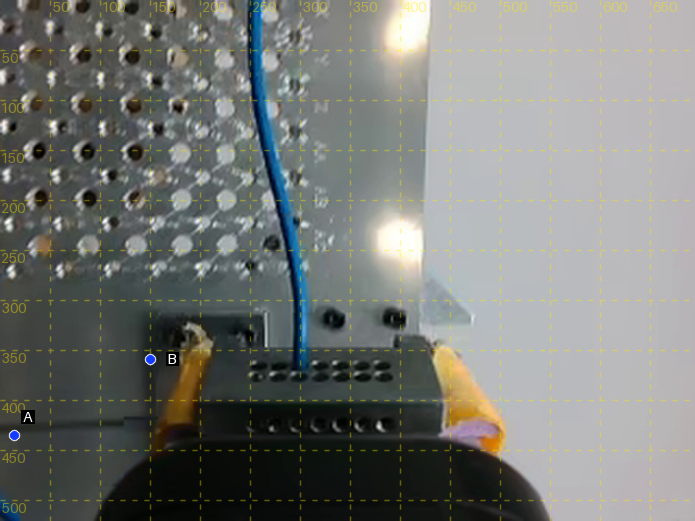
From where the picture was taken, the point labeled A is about 28.1 cm away.
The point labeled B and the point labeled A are 6.8 cm apart.
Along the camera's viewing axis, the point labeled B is 29.0 cm out.
